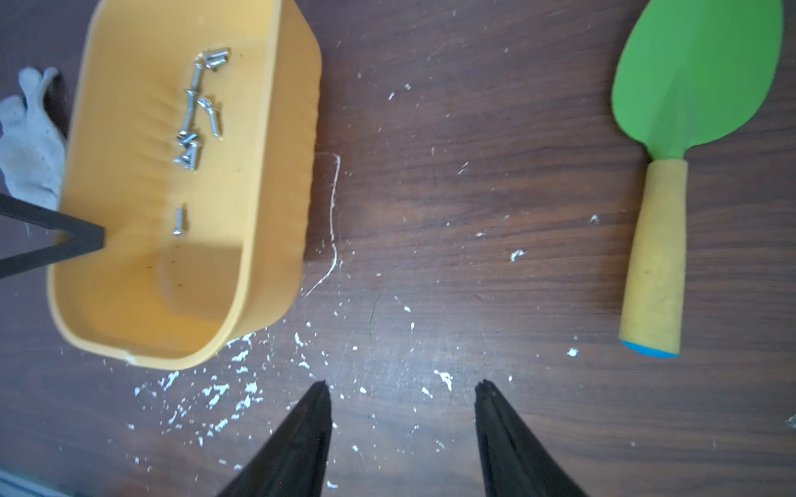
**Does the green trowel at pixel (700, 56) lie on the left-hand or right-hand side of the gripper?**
right

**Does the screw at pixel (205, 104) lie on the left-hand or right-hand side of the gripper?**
left

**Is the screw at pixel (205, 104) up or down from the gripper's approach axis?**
up

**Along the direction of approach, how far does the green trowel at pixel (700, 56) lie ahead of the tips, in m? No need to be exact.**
0.13 metres

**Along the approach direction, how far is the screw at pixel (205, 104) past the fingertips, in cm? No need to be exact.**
21 centimetres

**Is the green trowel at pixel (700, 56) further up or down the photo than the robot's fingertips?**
up

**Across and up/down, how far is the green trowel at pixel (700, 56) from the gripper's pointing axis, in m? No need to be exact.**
0.17 metres right and 0.11 metres up

